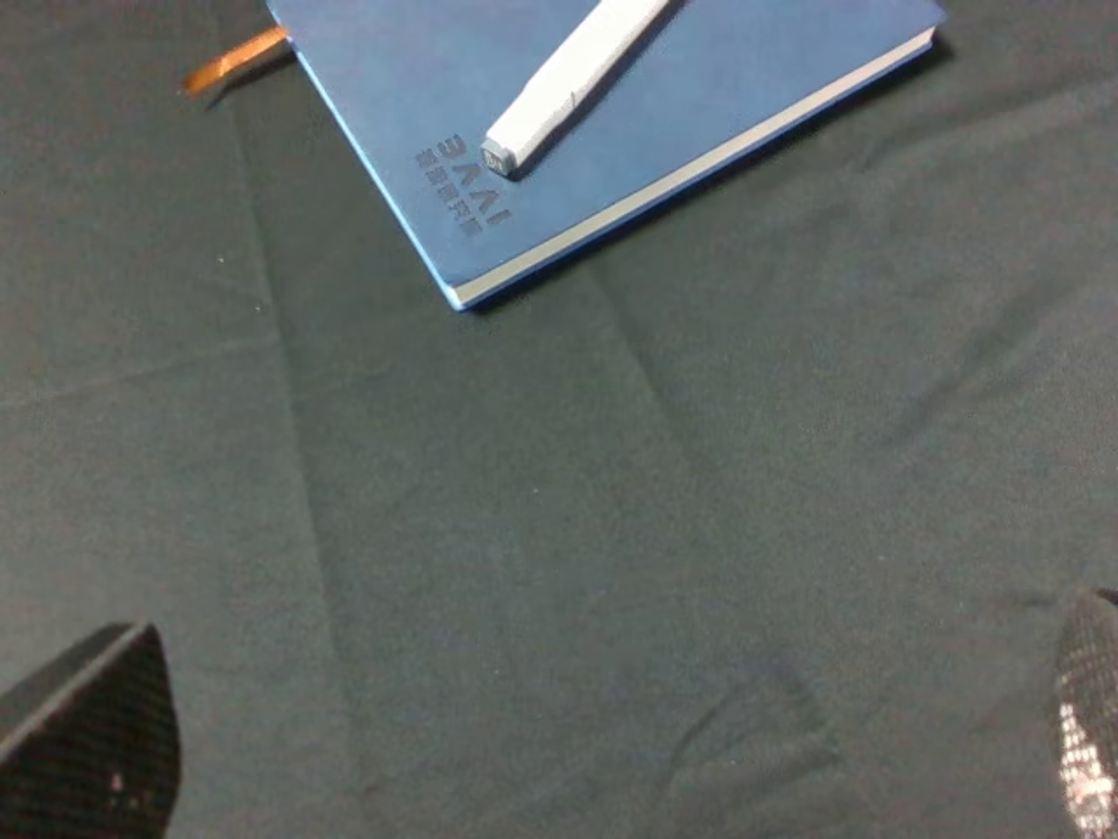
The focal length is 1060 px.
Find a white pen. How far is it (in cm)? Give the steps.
Pixel: (568, 77)
Edges: (551, 57), (589, 91)
Span in pixels = sqrt((589 - 551)^2 + (91 - 57)^2) = 51 px
True span: about 1.8 cm
Distance = focal length * true span / span in pixels = 1060 * 1.8 / 51 = 37.4 cm
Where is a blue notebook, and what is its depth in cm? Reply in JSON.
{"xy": [416, 77], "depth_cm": 38.7}
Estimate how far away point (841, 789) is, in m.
0.308
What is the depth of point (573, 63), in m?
0.373
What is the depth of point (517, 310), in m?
0.372
